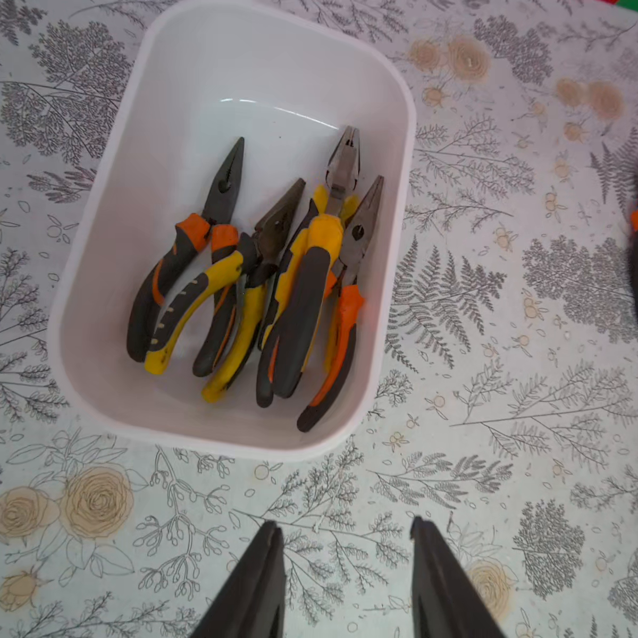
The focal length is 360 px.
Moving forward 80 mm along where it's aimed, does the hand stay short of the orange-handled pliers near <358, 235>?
yes

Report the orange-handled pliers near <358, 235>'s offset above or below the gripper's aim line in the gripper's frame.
up: 33 mm

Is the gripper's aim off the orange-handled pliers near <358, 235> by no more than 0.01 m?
no

